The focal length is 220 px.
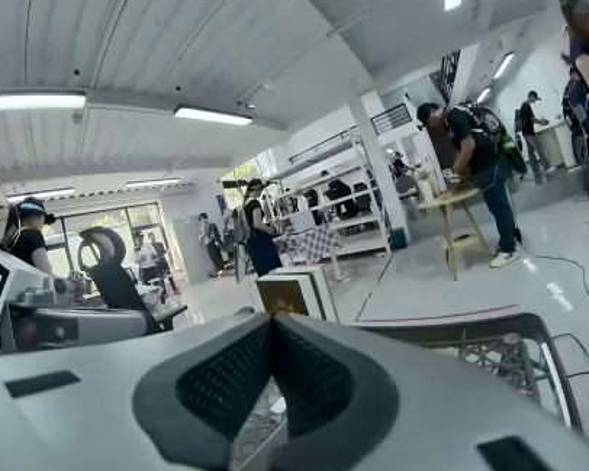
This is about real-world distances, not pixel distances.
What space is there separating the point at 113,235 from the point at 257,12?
217.2 centimetres

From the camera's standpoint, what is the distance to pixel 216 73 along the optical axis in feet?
6.646

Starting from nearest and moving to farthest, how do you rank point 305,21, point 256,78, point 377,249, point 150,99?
point 305,21
point 150,99
point 256,78
point 377,249

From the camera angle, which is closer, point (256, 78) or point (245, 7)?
point (245, 7)

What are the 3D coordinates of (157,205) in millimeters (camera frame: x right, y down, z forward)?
(-3246, -661, 4584)

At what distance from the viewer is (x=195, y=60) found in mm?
1707

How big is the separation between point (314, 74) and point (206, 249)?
13.876 ft

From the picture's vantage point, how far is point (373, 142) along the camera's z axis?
3246 mm

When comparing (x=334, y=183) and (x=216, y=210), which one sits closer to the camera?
(x=334, y=183)

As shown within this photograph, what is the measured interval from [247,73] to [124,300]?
273.9cm

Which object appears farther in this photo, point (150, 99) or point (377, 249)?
point (377, 249)

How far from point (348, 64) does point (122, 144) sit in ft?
11.871

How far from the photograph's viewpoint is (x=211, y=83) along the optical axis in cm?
217.0

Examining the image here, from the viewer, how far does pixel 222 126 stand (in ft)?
10.835

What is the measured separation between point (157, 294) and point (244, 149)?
13.200 feet

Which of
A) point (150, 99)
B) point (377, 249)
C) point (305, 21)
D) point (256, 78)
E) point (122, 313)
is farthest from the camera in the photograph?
point (377, 249)

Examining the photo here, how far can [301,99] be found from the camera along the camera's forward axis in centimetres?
321.0

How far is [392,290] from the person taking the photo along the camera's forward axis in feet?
6.821

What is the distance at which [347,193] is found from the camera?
3.750 m

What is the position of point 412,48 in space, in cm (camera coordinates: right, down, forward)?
(187.4, -276.1, 241.0)

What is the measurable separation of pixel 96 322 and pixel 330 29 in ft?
8.724

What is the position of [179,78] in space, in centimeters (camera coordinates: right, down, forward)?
(-129.6, -174.8, 189.1)

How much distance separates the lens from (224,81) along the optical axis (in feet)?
7.297
